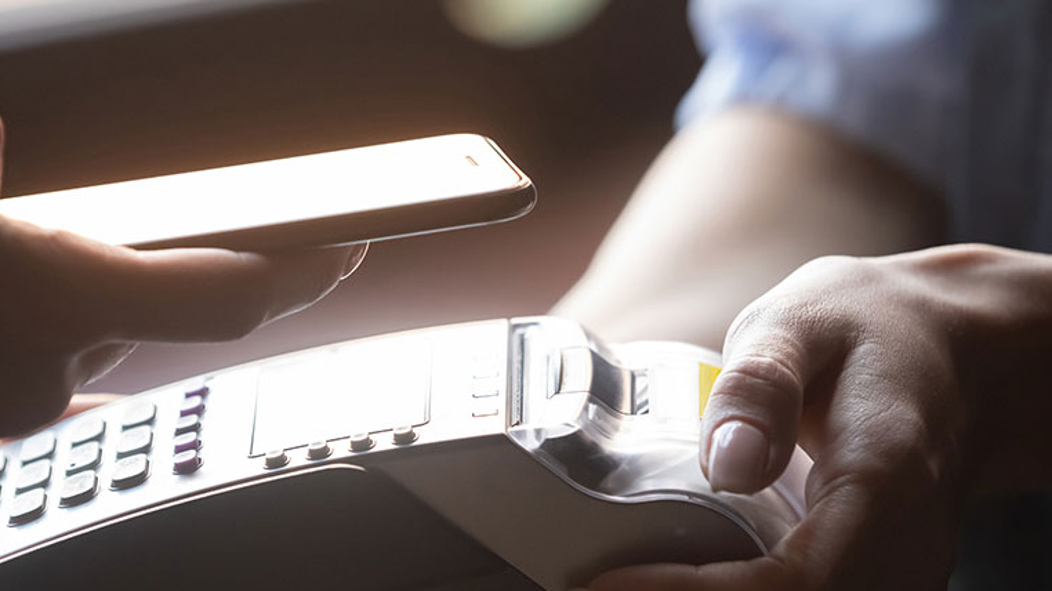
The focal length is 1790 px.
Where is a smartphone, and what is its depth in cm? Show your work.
Location: (298, 199)
Edge pixels: (0, 209), (528, 180)
Span in the image = sqrt((528 - 0)**2 + (209 - 180)**2) = 529 px
Physical span ~ 10.8 cm
Depth = focal length * physical span / span in the image = 1790 * 10.8 / 529 = 36.5 cm
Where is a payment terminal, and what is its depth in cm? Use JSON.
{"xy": [298, 550], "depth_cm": 38.4}
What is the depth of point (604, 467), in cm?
38.3
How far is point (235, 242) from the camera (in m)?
0.352
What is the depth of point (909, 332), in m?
0.423
